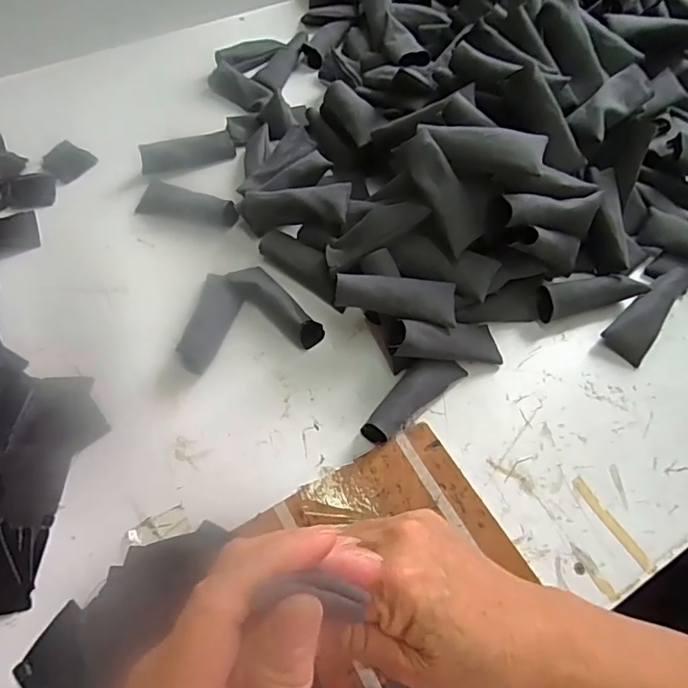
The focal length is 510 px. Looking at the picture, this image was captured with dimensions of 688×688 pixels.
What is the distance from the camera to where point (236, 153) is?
595mm

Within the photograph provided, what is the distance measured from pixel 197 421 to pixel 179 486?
0.055 m

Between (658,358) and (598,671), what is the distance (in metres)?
0.336

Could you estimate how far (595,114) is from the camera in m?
0.470

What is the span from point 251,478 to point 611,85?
0.498 metres

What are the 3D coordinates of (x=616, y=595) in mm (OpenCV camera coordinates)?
(196, 180, 364)

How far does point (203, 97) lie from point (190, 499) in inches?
20.22

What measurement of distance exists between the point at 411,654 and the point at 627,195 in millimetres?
490

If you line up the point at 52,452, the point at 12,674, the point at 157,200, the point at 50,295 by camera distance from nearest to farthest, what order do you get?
the point at 12,674, the point at 52,452, the point at 50,295, the point at 157,200

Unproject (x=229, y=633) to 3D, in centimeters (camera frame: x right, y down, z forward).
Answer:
(-3.2, 8.1, 14.1)

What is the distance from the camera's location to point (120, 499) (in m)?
0.393

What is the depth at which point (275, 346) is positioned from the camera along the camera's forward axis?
468 millimetres

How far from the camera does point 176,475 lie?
0.404m

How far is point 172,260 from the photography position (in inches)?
20.58

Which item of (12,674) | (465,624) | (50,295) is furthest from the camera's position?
(50,295)

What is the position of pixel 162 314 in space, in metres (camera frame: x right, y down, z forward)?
(-0.174, -0.028, 0.487)

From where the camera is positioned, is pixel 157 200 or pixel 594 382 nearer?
pixel 594 382

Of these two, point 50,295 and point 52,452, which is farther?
point 50,295

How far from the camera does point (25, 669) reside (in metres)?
0.335

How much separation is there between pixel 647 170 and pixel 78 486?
63.6 centimetres

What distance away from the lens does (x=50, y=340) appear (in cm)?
46.4

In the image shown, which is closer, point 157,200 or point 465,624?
point 465,624

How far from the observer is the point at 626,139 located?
1.613 ft
